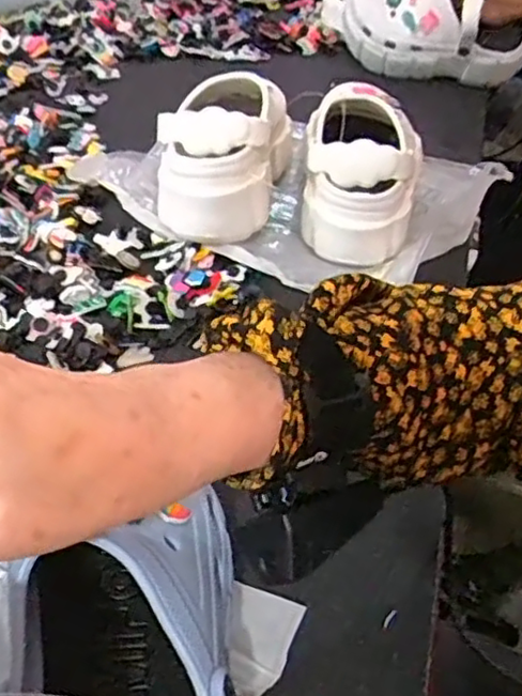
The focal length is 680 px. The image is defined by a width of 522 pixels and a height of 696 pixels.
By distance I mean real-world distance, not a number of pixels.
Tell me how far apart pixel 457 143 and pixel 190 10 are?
59.2 centimetres

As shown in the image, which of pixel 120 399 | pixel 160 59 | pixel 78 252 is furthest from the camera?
pixel 160 59

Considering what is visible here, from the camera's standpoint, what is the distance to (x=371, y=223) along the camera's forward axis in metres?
0.614

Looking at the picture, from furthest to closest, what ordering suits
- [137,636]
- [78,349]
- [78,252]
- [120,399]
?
[78,252]
[78,349]
[137,636]
[120,399]

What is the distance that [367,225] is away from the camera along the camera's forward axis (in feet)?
2.014

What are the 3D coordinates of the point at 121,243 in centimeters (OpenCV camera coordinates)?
(-13.1, -9.7, 65.1)

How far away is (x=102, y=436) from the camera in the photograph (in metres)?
0.208

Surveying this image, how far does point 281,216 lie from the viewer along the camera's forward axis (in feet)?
2.285

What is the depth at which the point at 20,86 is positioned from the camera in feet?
3.049

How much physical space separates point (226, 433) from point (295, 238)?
44.9cm

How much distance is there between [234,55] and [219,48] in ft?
0.113

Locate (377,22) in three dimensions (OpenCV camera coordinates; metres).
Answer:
(0.158, -0.441, 0.980)

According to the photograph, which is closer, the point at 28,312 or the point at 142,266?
the point at 28,312

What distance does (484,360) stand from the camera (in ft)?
1.043

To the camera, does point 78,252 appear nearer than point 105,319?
No

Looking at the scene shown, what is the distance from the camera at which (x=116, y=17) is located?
1123mm

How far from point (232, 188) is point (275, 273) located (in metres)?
0.080

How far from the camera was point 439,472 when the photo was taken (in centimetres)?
32.3

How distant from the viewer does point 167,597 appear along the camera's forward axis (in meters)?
0.271

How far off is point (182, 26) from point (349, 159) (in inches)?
26.78

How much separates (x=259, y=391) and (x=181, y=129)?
415 millimetres

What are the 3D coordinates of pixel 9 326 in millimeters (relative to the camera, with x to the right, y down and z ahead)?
(-198, -16, 540)
